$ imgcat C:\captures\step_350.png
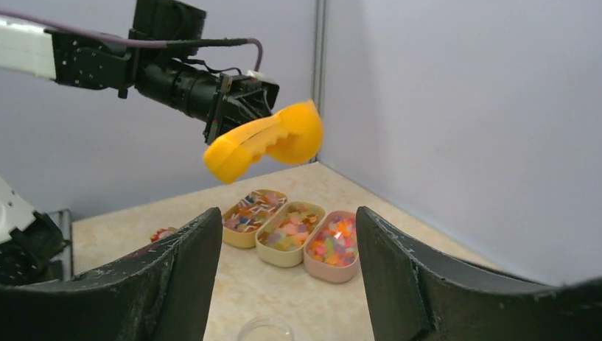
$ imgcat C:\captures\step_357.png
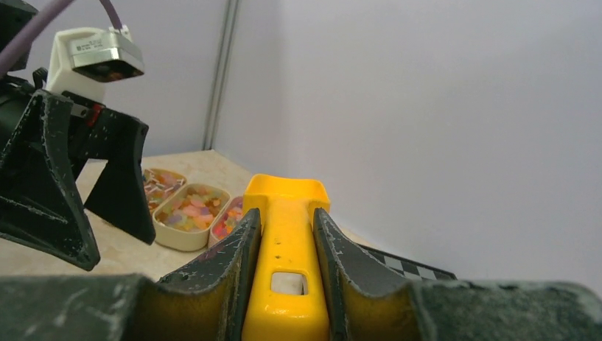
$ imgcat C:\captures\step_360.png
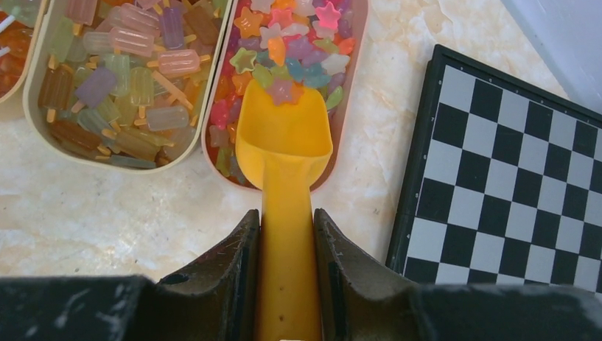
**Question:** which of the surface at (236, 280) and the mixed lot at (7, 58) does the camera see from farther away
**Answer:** The mixed lot at (7, 58)

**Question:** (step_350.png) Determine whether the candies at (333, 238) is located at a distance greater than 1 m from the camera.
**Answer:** No

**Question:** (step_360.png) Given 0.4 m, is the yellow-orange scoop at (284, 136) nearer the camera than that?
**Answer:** Yes

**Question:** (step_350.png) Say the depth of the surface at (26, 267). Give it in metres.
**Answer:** ~0.446 m

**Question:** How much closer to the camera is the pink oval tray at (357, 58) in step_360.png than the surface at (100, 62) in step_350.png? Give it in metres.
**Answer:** 0.100 m

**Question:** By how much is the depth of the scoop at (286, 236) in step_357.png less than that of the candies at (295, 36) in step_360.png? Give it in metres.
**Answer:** 0.111 m

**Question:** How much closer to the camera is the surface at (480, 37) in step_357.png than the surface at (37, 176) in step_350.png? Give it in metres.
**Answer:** 0.110 m

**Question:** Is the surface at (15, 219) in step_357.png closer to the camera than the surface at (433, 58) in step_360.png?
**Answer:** Yes

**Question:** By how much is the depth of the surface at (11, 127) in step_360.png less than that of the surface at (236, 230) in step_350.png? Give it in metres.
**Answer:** 0.457 m

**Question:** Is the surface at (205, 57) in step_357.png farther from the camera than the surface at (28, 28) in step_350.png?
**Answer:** Yes

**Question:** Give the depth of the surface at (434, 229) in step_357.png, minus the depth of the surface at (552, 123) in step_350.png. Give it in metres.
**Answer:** 0.144 m

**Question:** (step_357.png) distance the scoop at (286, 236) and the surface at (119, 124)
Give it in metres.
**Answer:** ~0.248 m

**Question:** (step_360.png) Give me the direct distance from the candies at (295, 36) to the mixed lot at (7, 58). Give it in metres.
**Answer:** ~0.185 m

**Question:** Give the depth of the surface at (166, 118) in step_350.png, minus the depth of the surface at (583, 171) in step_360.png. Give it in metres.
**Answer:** 0.464 m

